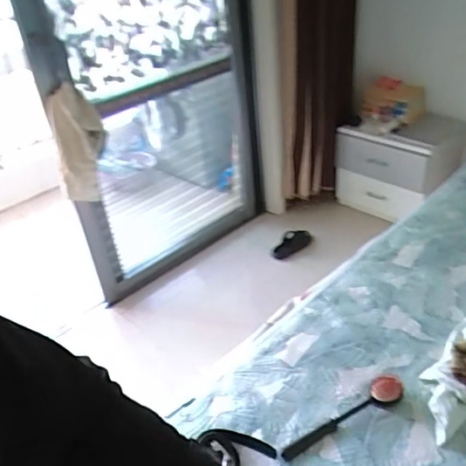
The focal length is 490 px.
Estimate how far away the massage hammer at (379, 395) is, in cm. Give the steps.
Opposite edges: (282, 451), (402, 385)
Real size across the line of sight: about 33.4 cm
Apparent size = sqrt((402 - 282)^2 + (451 - 385)^2) = 137 px
Depth = focal length * real size / apparent size = 490 * 33.4 / 137 = 119.5 cm
